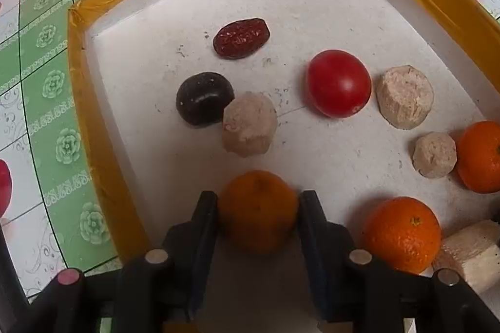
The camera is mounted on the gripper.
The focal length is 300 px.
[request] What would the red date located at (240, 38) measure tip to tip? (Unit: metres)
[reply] My estimate is 0.030 metres.
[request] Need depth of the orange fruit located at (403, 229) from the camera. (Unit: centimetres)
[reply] Roughly 9.6 centimetres.
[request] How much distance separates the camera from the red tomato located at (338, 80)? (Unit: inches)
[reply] The camera is 4.9 inches from the red tomato located at (338, 80).
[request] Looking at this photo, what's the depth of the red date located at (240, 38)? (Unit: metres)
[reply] The camera is 0.148 metres from the red date located at (240, 38).
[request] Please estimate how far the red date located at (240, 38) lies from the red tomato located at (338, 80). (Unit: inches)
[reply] That's roughly 2.2 inches.
